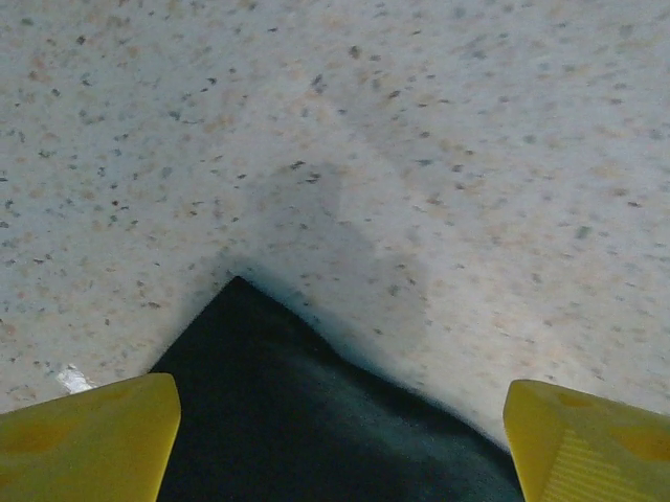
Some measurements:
In this image, the depth of the point at column 60, row 168 is roughly 12.2 centimetres.
The camera sees the point at column 420, row 457 at a depth of 14.4 centimetres.
The direct distance between the point at column 584, row 334 and the point at column 536, row 153 works out to 6.8 centimetres.
The estimated depth of the point at column 353, row 40 from the camera is 12.6 centimetres.
The point at column 350, row 484 has a depth from the camera of 14.2 centimetres.
By my estimate, the point at column 536, row 153 is 13.6 centimetres from the camera.
The point at column 257, row 370 appears at a camera distance of 13.3 centimetres.
The point at column 584, row 334 appears at a camera distance of 14.6 centimetres.
